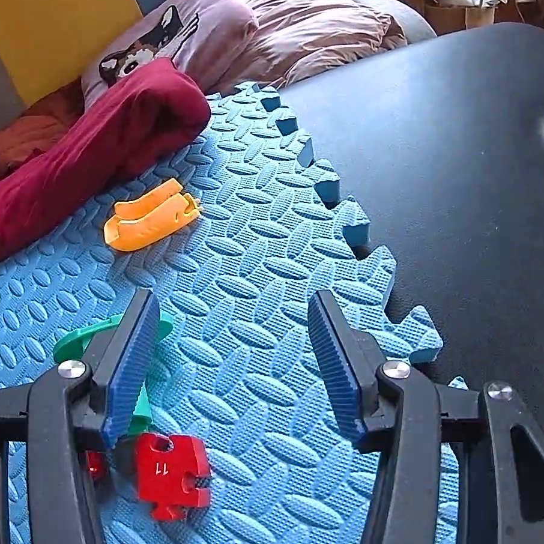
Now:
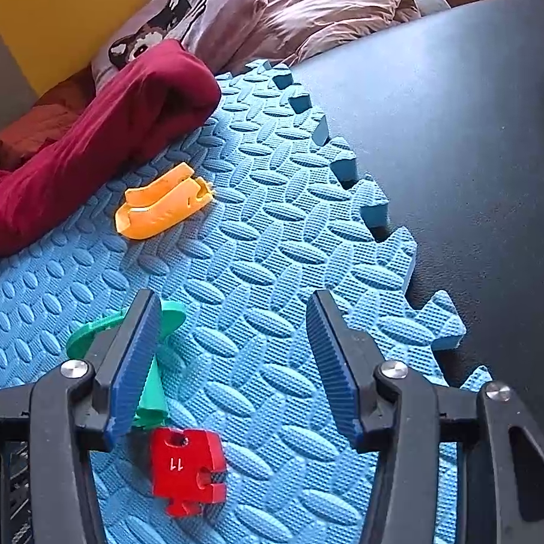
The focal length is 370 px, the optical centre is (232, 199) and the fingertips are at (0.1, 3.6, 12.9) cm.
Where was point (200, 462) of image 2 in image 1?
[185, 466]
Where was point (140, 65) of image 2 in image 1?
[134, 81]
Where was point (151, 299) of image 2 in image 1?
[148, 300]
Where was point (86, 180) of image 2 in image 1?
[75, 191]
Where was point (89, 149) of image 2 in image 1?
[80, 160]
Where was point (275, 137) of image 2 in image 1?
[262, 158]
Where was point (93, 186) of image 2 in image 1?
[82, 198]
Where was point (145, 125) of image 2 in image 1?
[135, 140]
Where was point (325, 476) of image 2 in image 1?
[307, 481]
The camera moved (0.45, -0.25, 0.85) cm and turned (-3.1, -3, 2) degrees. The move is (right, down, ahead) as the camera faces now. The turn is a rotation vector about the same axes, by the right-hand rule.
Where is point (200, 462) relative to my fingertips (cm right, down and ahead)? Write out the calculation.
Match in image 1: (185, 466)
Lens distortion: too large to triangulate
Depth by eye ~ 13.5 cm
Right of the camera ~ -1.4 cm
Down from the camera ~ 11.8 cm
Offset = (right, down, depth) - fingertips = (-1.4, 11.8, 13.5) - (0.1, 3.6, 12.9) = (-1.5, 8.2, 0.6) cm
If I closed now, would that point be between the fingertips? no
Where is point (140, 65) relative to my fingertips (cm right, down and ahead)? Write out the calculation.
Match in image 1: (134, 81)
Lens distortion: too large to triangulate
Depth by eye ~ 32.0 cm
Right of the camera ~ -8.6 cm
Down from the camera ~ -12.4 cm
Offset = (right, down, depth) - fingertips = (-8.6, -12.4, 32.0) - (0.1, 3.6, 12.9) = (-8.7, -16.0, 19.1) cm
If I closed now, would that point be between the fingertips? no
